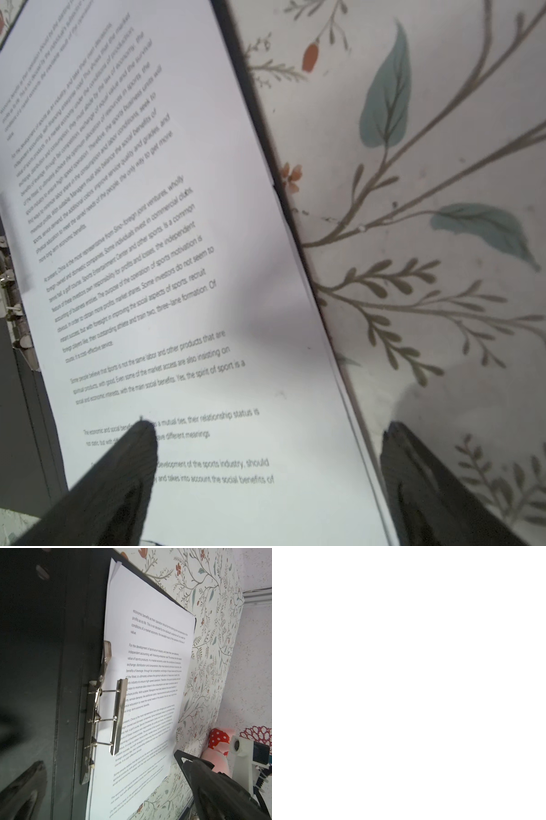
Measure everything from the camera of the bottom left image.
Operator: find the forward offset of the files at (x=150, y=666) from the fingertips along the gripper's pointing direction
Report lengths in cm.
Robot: 12.2 cm
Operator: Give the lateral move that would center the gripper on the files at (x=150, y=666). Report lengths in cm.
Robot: 4.1 cm right
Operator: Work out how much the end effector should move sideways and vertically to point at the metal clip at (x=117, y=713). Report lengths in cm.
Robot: 0.1 cm left, then 0.4 cm up
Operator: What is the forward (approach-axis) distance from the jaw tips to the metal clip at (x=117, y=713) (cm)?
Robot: 4.9 cm
